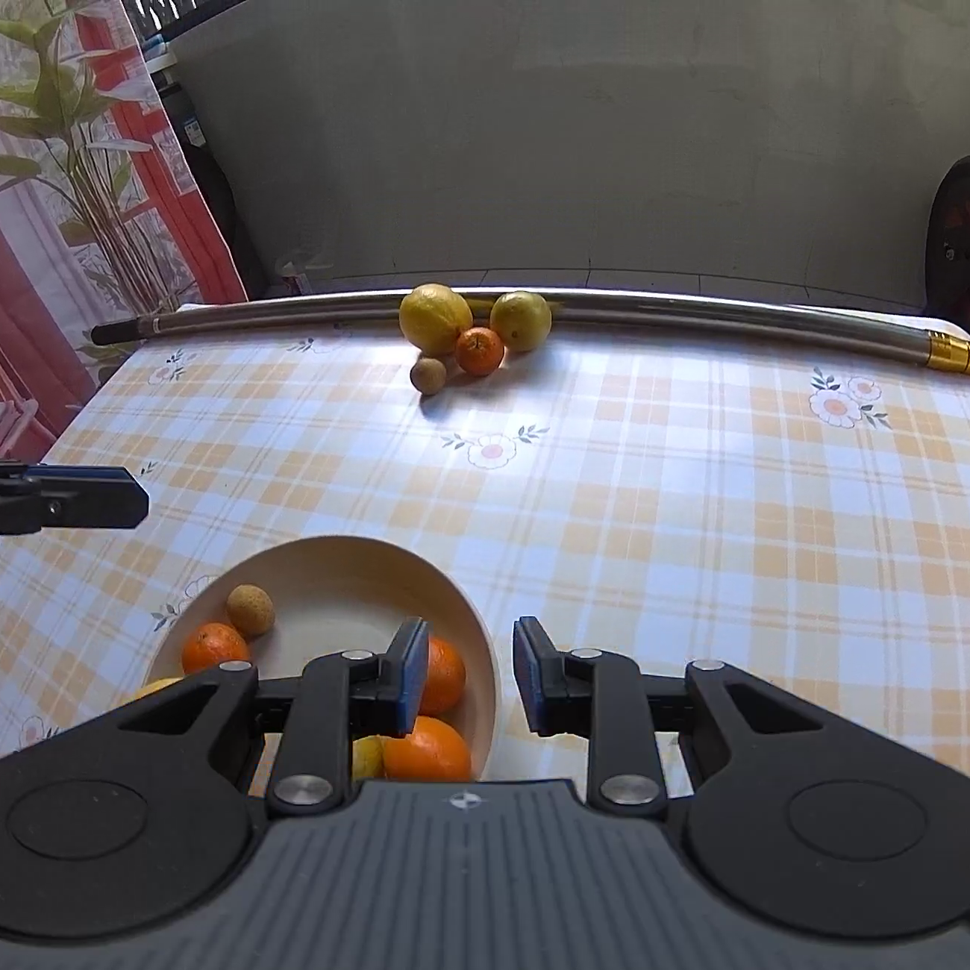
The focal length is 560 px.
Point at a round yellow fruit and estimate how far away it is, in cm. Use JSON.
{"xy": [433, 315], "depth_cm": 39.9}
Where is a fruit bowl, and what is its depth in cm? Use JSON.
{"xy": [339, 591], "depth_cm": 29.9}
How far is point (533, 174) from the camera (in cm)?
123.5
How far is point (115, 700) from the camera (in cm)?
28.5
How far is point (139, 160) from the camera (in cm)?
75.2
